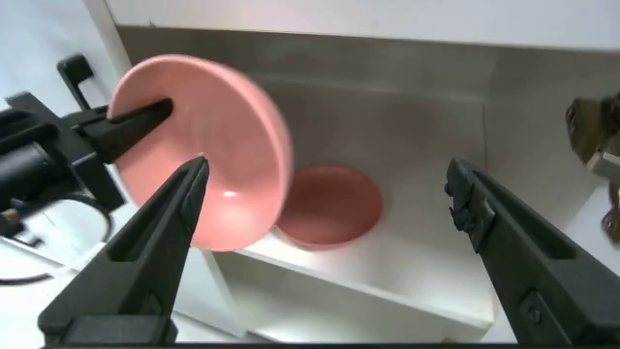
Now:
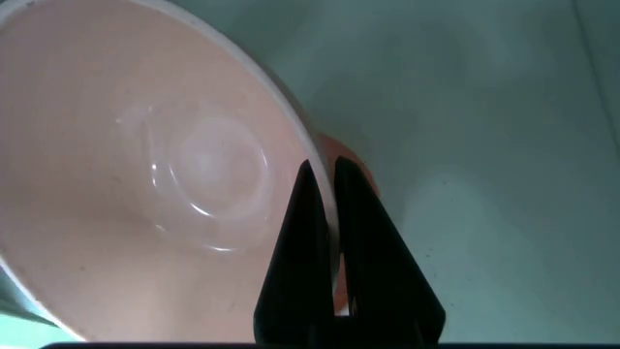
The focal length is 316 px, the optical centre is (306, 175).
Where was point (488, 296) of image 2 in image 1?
[425, 238]
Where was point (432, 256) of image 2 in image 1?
[404, 224]
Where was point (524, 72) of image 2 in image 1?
[452, 156]
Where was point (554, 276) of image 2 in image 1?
[450, 232]
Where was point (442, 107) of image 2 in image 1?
[413, 167]
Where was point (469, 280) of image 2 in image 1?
[418, 233]
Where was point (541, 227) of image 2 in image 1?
[448, 216]
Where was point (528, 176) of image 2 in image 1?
[446, 198]
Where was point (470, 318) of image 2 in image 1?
[417, 245]
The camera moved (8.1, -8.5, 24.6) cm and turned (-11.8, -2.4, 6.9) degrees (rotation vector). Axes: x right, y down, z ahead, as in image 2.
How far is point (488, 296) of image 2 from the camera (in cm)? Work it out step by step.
Same point in image 1: (425, 238)
Lens distortion: small
Corrected for the turn = (425, 238) rotated by (11.8, 2.4, -6.9) degrees = (441, 157)
Shift in y = 157 − 296 = -139 px
Pixels from centre = 157 − 175 = -18 px
Depth = (focal length × move down − pixels from centre × move ahead) / shift = (316 × (-8.5) − (-18) × 24.6) / (-139) = (-2686 − (-442.8)) / (-139) = -2243.2 / (-139) = 16.1 cm
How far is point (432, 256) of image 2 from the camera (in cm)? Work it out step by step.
Same point in image 1: (404, 224)
Lens distortion: small
Corrected for the turn = (404, 224) rotated by (11.8, 2.4, -6.9) degrees = (419, 146)
Shift in y = 146 − 256 = -110 px
Pixels from centre = 146 − 175 = -29 px
Depth = (focal length × move down − pixels from centre × move ahead) / shift = (316 × (-8.5) − (-29) × 24.6) / (-110) = (-2686 − (-713.4)) / (-110) = -1972.6 / (-110) = 17.9 cm
